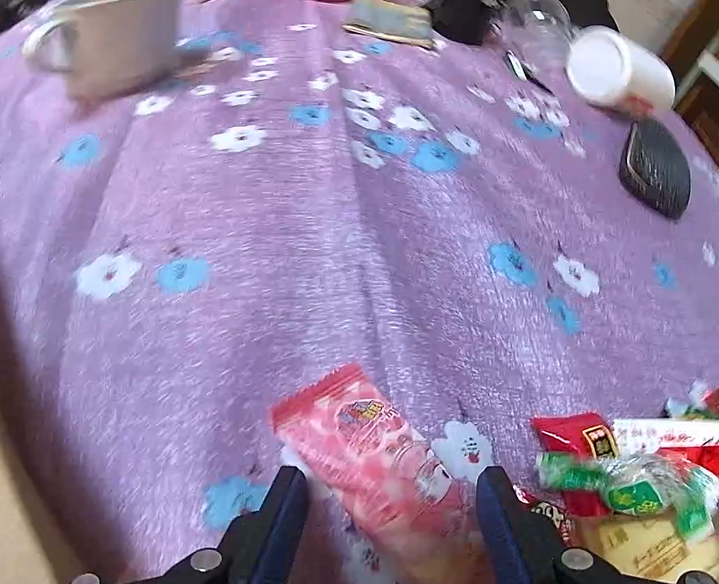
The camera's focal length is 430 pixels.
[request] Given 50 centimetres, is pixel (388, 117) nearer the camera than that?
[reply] Yes
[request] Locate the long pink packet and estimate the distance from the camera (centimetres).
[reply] (396, 495), 11.6 centimetres
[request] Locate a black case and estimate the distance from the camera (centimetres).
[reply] (654, 167), 25.8 centimetres
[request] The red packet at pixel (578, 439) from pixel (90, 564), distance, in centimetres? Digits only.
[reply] 17.0
